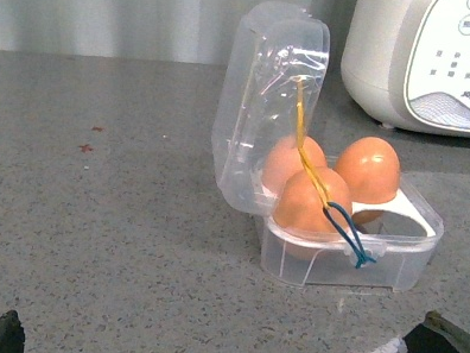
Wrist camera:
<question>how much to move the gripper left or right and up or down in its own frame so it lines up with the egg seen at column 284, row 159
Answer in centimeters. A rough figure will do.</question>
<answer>right by 6, then down by 3</answer>
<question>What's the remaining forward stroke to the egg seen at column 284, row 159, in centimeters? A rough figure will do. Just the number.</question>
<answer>18</answer>
